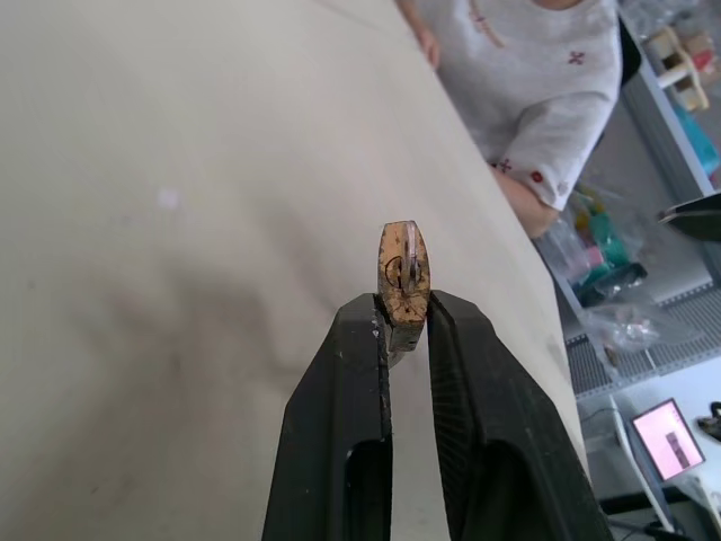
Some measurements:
To pick up the brass padlock, how wide is it across? (Unit: centimetres) 1.1
Estimate the camera's range to the pale patterned shirt. (Unit: centimetres) 73.8
Tell me how far into the scene the brass padlock sits, measured from the camera. (Unit: centimetres) 9.8
Estimate the actual length of the brass padlock. (Unit: centimetres) 3.2
